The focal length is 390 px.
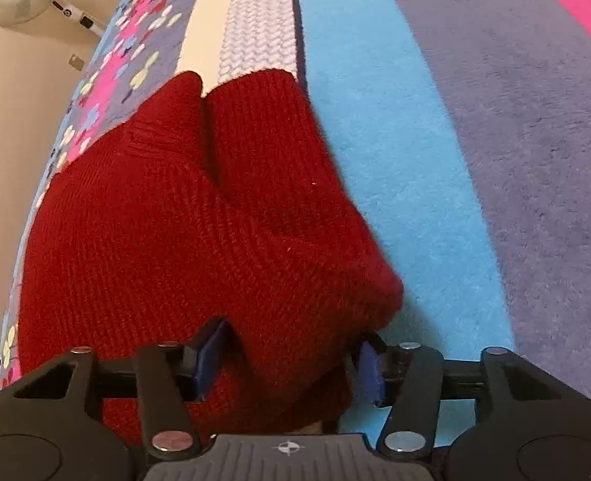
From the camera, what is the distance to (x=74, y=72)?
171.4cm

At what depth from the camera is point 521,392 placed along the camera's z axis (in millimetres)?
74

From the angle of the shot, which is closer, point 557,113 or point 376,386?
point 376,386

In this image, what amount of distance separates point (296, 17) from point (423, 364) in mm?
381

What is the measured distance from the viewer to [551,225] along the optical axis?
16.1 centimetres

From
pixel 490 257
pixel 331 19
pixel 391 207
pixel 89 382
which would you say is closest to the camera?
pixel 89 382

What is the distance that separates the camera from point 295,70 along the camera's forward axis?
32.2 cm

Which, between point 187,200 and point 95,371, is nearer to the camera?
point 95,371

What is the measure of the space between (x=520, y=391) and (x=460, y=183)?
14.4 cm

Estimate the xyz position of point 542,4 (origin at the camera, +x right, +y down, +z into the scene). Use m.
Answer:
(0.178, -0.167, 0.204)

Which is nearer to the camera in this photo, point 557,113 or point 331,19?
point 557,113

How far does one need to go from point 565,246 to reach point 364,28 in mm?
239

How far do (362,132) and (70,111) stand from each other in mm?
787

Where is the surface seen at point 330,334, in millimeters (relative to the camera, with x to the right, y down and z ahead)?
(12, 32, 130)

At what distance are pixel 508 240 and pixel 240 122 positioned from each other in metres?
0.163

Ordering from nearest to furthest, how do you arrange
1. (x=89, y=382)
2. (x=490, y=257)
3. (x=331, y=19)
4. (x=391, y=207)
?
1. (x=89, y=382)
2. (x=490, y=257)
3. (x=391, y=207)
4. (x=331, y=19)

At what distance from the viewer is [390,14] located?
0.935 ft

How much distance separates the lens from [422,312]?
0.604 feet

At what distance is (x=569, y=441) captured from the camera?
4.9 centimetres

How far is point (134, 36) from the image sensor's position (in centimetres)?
72.2

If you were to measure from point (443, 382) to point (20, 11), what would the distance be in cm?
212.7

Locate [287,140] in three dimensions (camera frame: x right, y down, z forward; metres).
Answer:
(-0.005, -0.057, 0.222)

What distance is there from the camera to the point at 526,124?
186mm
